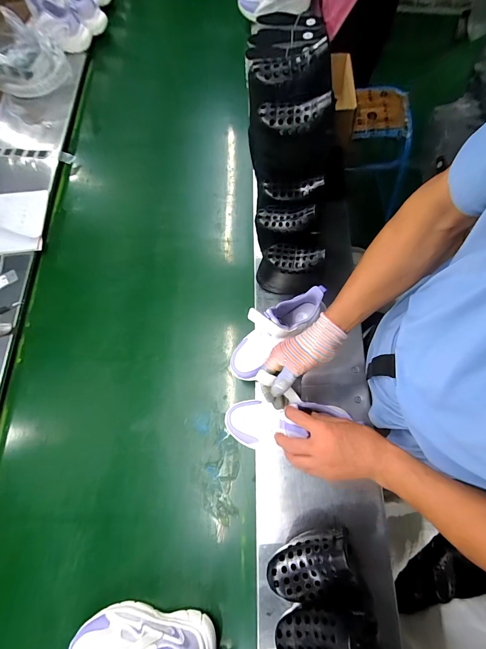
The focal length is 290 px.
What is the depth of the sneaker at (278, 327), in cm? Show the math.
Edges: (233, 376), (323, 286)
Real span parallel to the image plane ~ 24.6 cm
Span in pixels = sqrt((323 - 233)**2 + (376 - 286)**2) = 127 px
Depth = focal length * real span / span in pixels = 290 * 24.6 / 127 = 56.2 cm
